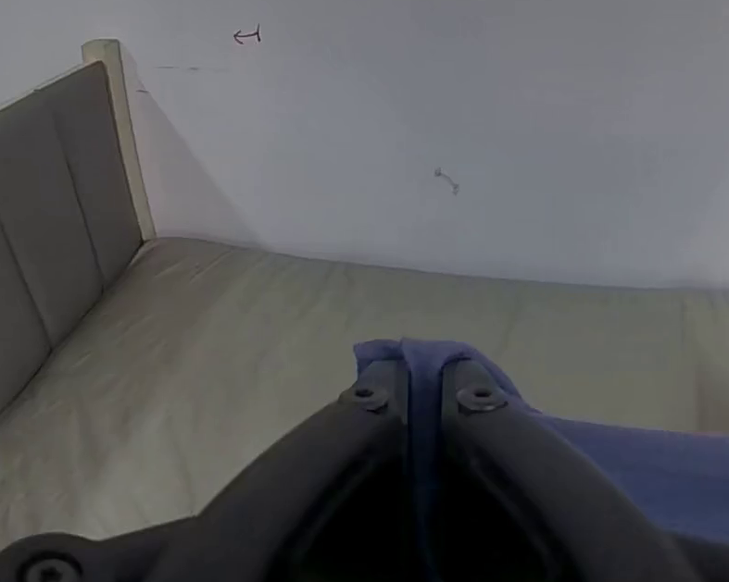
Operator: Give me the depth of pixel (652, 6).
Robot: It's 583 millimetres away.
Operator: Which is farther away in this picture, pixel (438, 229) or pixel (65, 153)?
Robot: Looks like pixel (438, 229).
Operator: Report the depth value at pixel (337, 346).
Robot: Roughly 794 millimetres.
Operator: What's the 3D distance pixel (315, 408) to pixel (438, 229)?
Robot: Roughly 381 millimetres in a straight line.
